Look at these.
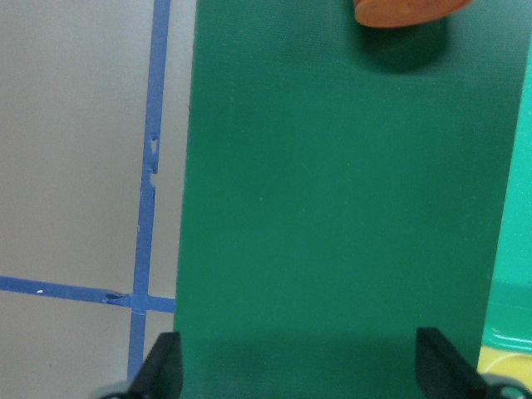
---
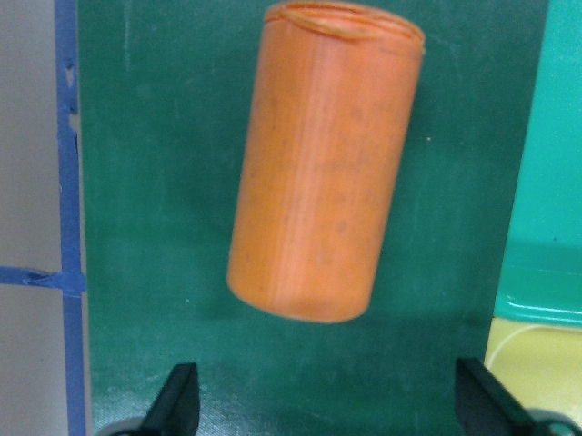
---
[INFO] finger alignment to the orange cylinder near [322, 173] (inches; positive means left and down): (0.2, -3.0)
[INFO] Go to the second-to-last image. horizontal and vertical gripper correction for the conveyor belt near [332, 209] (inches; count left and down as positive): (-0.7, -2.1)
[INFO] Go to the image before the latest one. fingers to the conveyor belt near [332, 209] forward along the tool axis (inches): 1.0
